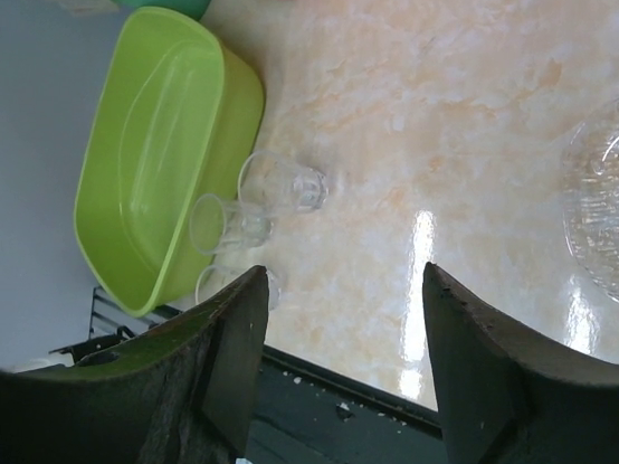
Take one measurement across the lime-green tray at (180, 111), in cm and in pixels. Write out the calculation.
Actual size ≈ 34.2 cm
Opposite edges: (121, 306), (205, 29)
Apparent size = √((205 - 121)² + (306 - 29)²) = 289 px
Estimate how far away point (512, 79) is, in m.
0.343
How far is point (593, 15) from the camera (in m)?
0.309
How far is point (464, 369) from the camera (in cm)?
9.4
